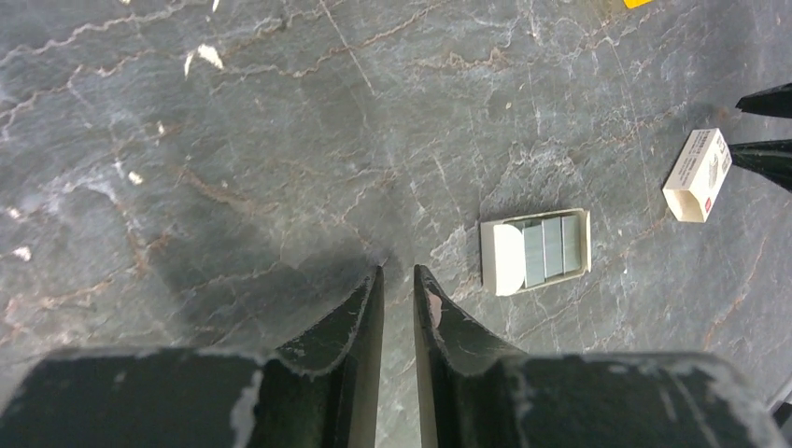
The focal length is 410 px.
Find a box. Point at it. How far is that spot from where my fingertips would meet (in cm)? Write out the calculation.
Where the fingertips would meet: pixel (397, 275), depth ≈ 14.9 cm
Box: pixel (694, 184), depth ≈ 24.0 cm
Forward = object depth - fingertip depth = 24.0 - 14.9 = 9.1 cm
Right of the fingertips ≈ 17.7 cm
Down from the fingertips ≈ -4.3 cm
Distance = sqrt(forward^2 + right^2 + down^2) = sqrt(9.1^2 + 17.7^2 + (-4.3)^2) = 20.4 cm
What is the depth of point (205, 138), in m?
0.121
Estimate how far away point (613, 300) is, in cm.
23.2
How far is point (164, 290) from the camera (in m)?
0.118
